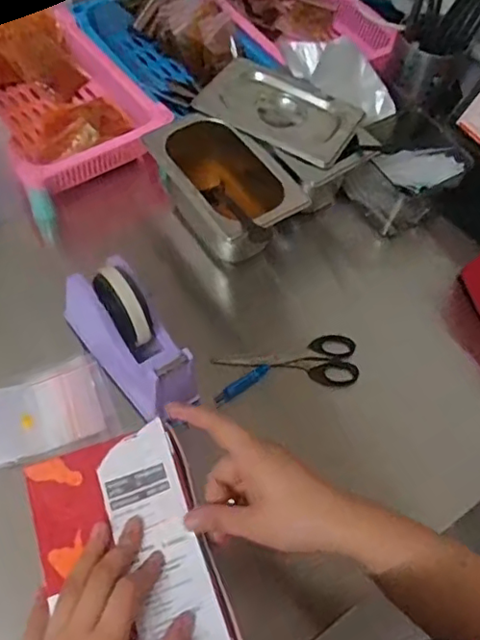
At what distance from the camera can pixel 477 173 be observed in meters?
0.749

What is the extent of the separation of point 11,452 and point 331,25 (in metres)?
0.759

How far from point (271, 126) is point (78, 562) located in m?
0.486

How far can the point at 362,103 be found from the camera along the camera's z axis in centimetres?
74.7

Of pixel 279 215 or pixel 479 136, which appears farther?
pixel 479 136

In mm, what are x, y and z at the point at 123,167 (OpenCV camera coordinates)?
(-147, -192, 735)

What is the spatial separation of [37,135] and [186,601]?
1.961 feet

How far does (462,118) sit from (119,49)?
0.485m

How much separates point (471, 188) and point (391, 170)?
0.419ft

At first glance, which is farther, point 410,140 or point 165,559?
point 410,140

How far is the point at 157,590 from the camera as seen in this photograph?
1.340 ft

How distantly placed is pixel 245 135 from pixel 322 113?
3.94 inches

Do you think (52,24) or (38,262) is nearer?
(38,262)

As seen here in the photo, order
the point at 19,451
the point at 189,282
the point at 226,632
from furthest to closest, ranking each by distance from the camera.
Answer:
the point at 189,282 > the point at 19,451 > the point at 226,632

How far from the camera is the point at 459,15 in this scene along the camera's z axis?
687 mm

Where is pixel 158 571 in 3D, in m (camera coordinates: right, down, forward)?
(-0.056, 0.173, 0.411)

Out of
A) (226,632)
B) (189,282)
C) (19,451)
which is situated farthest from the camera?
(189,282)

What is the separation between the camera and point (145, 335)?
21.43 inches

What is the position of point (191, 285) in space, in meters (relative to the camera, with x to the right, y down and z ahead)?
(-0.064, -0.046, 0.785)

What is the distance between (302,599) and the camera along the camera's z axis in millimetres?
632

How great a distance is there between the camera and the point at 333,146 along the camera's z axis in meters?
0.658

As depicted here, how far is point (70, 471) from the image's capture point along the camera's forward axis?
43.8 centimetres

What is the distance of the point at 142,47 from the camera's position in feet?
2.787
